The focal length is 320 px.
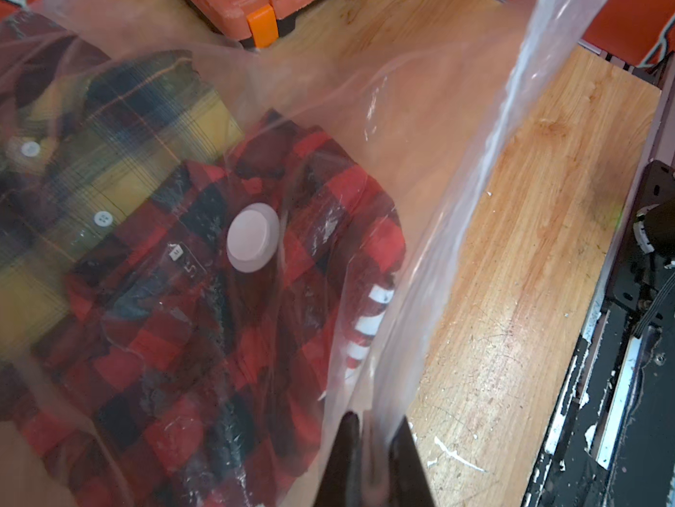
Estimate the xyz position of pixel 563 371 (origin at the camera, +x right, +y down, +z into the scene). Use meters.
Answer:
(0.227, 0.111, 0.304)

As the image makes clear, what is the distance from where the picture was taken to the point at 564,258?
0.339m

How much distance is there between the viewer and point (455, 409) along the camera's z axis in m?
0.297

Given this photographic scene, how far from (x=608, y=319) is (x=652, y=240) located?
0.323ft

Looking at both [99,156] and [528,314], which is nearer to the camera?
[99,156]

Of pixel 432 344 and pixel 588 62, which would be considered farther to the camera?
pixel 588 62

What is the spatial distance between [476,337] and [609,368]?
141 millimetres

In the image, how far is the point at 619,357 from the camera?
307mm

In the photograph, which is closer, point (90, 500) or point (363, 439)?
point (363, 439)

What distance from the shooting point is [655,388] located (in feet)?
0.971

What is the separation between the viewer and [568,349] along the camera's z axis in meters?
0.310

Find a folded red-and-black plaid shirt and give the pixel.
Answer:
(187, 342)

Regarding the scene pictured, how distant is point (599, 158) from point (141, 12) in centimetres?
61.0

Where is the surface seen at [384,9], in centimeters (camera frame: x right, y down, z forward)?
(6.9, -32.4, 45.0)

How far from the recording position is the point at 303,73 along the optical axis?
16.21 inches

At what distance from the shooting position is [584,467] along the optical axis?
10.99 inches

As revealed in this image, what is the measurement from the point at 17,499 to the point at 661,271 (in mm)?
632

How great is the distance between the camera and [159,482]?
25.6 cm
